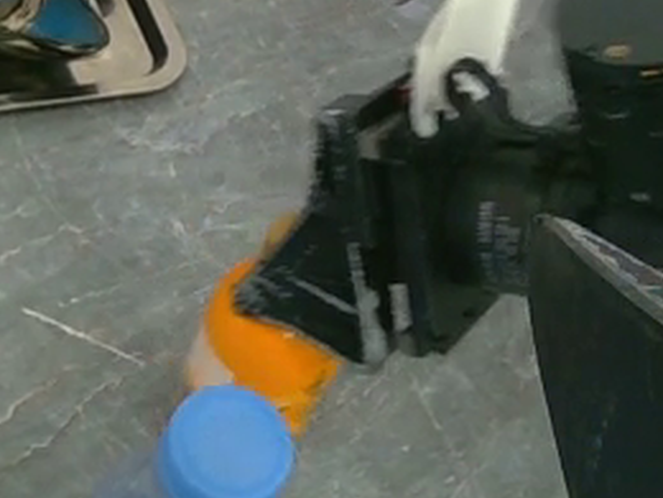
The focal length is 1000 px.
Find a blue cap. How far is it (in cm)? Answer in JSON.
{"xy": [225, 453], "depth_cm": 24.5}
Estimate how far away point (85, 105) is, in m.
0.608
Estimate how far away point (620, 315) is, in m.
0.114
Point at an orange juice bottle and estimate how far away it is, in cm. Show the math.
Pixel: (248, 351)
Edge pixels: (205, 317), (333, 375)
Span in the image = √((333 − 205)² + (375 − 317)²) = 141 px
True span ≈ 5.9 cm
Depth = focal length × true span ÷ span in the image = 1000 × 5.9 ÷ 141 = 41.8 cm
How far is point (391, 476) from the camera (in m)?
0.489
